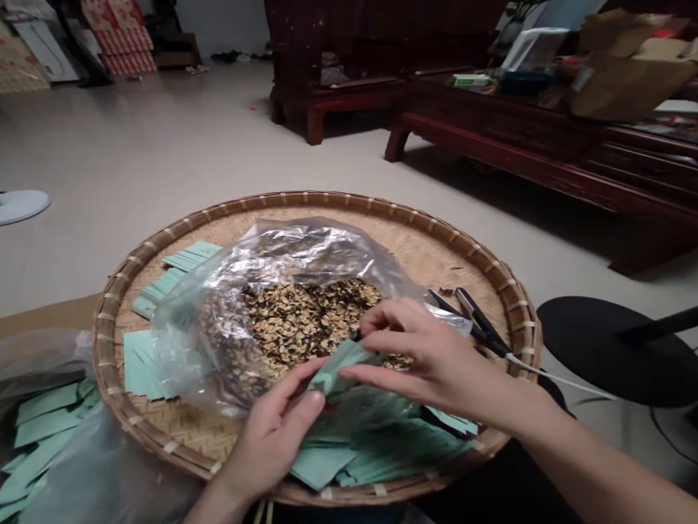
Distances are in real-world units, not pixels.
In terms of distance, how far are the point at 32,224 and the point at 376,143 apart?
2114 millimetres

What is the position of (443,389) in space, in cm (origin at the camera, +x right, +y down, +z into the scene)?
(6.0, 11.2, 22.1)

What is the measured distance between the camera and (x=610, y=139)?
3.882ft

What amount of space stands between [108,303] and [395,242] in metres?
0.584

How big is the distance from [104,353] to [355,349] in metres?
0.376

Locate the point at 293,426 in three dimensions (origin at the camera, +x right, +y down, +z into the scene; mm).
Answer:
(-46, 172, 238)

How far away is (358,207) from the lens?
0.714 metres

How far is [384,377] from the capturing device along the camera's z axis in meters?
0.233

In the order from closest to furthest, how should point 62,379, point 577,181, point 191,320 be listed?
1. point 191,320
2. point 62,379
3. point 577,181

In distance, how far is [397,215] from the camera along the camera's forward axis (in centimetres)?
69.1

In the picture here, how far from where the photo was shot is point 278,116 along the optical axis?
7.128ft

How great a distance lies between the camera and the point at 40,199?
123.6 centimetres

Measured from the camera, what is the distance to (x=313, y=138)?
187.8cm

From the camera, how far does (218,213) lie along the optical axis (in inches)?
25.20

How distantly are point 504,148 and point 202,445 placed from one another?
5.367 ft

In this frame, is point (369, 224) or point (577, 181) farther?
point (577, 181)

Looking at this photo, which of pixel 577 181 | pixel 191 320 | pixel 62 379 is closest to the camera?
pixel 191 320

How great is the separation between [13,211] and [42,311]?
1.363 metres

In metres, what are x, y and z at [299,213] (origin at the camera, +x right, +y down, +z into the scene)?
(-0.126, -0.164, 0.714)

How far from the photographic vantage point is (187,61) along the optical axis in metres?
3.386

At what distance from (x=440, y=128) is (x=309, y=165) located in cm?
79.3

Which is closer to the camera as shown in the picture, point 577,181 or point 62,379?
point 62,379
